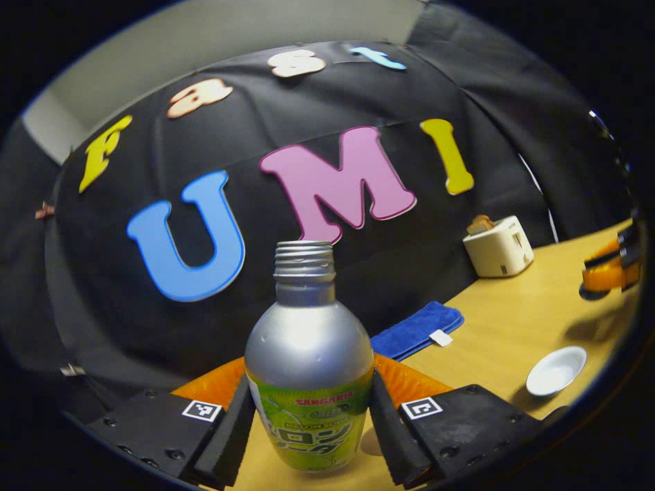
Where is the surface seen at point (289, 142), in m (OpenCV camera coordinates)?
(-0.094, -0.310, 0.524)

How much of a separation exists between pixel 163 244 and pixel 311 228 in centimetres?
38.8

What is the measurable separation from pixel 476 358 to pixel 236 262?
0.56m

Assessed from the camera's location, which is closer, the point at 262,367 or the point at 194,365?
the point at 262,367

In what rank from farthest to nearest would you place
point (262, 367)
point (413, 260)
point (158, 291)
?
point (413, 260)
point (158, 291)
point (262, 367)

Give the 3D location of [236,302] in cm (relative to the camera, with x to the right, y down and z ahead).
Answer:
(-22.1, 15.9, 49.4)

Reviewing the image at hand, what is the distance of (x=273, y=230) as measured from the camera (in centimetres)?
51.2

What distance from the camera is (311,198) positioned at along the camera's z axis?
525 millimetres

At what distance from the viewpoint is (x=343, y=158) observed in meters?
0.54

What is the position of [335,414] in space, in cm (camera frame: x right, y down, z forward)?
(0.6, 8.6, 7.2)

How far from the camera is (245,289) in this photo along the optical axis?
49.8cm

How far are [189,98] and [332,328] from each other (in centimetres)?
87.1

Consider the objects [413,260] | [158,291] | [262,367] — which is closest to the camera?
[262,367]

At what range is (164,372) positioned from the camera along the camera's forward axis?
0.43 meters

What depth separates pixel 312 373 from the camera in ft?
0.23

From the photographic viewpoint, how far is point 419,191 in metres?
0.59

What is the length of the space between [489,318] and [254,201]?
65.3cm

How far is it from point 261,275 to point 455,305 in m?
0.57

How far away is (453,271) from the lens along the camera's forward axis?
0.64m

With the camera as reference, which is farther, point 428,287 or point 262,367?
point 428,287

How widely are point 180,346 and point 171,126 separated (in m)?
0.76

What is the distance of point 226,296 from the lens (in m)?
0.49

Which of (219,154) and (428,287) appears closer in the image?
(219,154)
